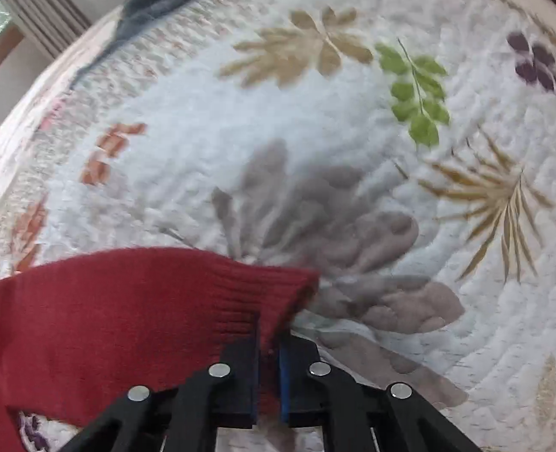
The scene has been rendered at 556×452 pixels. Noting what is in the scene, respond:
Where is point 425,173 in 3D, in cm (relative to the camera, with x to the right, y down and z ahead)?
(7.4, -2.8, 11.5)

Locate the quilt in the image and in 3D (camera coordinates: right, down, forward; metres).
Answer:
[353,130], at (0.040, -0.051, 0.129)

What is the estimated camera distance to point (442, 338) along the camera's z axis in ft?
0.31

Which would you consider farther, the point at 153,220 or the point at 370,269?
the point at 153,220

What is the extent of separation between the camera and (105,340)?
0.11 metres

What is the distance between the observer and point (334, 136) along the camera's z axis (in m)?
0.13

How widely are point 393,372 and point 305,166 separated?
0.11m

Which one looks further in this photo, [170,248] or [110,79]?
[110,79]

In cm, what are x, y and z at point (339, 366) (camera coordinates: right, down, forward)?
(2.8, 6.1, 10.2)

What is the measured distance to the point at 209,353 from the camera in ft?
0.36

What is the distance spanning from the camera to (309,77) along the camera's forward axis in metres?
0.15

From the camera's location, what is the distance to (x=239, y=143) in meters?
0.14

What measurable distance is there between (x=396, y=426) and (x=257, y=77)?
20.2 cm

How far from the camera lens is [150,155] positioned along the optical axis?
0.17 metres

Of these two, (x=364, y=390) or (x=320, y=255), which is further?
(x=320, y=255)

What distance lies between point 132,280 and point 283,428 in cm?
10.9

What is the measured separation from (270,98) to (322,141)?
4.9 centimetres

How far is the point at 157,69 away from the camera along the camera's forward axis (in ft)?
0.74
